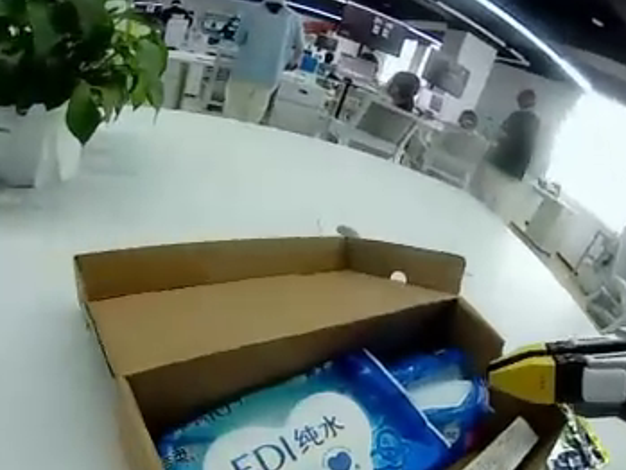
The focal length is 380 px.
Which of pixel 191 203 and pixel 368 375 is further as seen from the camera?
pixel 191 203

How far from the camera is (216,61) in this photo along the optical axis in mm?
2632

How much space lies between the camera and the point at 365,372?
0.246 m

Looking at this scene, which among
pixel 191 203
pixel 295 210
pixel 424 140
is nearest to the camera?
pixel 191 203

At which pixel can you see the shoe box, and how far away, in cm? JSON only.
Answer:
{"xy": [286, 327], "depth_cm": 22.2}

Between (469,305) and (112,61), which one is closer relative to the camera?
(469,305)

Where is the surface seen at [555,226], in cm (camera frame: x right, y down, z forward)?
(284.9, -26.9, 381.4)

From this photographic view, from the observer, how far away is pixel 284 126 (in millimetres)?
2978

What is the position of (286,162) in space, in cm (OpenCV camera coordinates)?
(-5.3, -15.5, 79.1)

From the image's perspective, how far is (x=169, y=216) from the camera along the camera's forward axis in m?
0.459

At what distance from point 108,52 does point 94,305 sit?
0.338m

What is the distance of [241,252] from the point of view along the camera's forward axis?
35.6 cm

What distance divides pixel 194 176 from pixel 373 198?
361 mm

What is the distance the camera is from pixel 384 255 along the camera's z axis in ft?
1.330

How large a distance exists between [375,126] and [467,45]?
3.703 meters

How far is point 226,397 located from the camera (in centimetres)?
20.2

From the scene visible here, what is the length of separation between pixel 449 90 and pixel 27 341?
3.831 meters

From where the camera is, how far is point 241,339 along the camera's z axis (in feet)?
0.644
